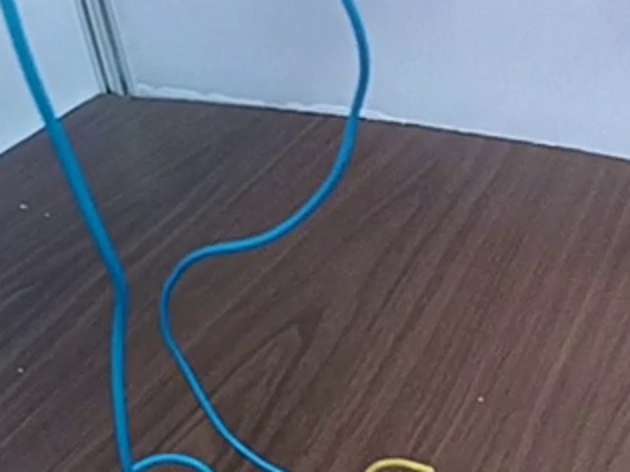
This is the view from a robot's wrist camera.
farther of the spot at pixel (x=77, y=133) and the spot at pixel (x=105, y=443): spot at pixel (x=77, y=133)
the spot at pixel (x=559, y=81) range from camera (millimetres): 533
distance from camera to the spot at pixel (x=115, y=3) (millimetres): 727
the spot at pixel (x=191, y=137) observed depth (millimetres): 594
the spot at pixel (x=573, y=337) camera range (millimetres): 330
